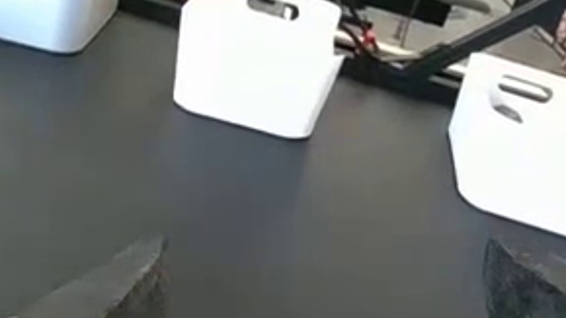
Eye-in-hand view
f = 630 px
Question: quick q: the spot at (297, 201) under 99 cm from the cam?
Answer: Yes.

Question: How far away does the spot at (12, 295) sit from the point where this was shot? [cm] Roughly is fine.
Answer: 30 cm, roughly.

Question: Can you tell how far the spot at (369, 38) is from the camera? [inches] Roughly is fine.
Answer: The spot at (369, 38) sits about 30 in away.

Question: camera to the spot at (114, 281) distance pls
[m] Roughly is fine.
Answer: 0.08 m, roughly.

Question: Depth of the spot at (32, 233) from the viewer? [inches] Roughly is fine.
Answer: 14 in or so.

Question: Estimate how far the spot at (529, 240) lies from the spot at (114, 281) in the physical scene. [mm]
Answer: They're about 474 mm apart.

